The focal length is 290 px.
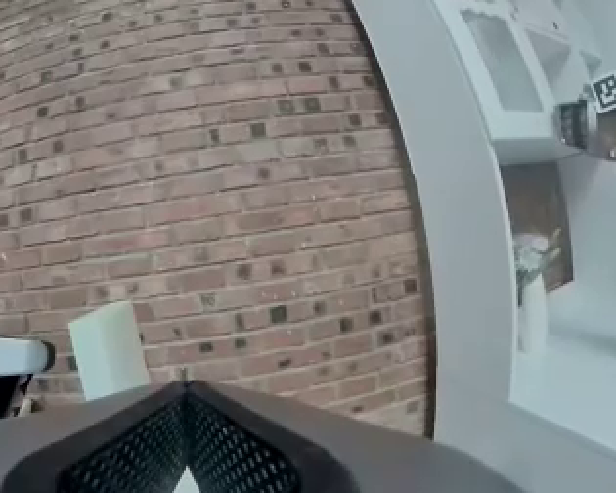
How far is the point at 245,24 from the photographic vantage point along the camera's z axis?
736 mm

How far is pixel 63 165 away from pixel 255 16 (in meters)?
0.708

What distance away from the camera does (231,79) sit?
28.14 inches

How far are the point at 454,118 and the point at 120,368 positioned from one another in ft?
2.749

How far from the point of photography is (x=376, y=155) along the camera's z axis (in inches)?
32.95

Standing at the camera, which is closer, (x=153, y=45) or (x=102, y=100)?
(x=102, y=100)

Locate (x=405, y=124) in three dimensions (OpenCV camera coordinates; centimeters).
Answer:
(26.3, -30.5, 76.3)

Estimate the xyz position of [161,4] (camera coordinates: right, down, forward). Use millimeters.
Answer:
(-375, -738, 656)

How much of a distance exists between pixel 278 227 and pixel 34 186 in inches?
26.07

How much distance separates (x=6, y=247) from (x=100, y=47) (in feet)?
2.101

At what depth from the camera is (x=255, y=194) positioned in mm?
723

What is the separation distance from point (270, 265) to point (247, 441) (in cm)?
66.5

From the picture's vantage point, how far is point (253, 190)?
722mm

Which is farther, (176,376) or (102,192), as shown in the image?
(176,376)

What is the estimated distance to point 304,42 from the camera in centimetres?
78.9

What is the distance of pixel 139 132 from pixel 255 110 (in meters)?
0.309

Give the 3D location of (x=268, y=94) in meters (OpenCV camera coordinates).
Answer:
(-0.084, -0.406, 0.746)

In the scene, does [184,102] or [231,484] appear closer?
[231,484]

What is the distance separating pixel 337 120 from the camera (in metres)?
0.805

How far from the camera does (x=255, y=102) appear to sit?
2.403 feet

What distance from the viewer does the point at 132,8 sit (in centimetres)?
62.6
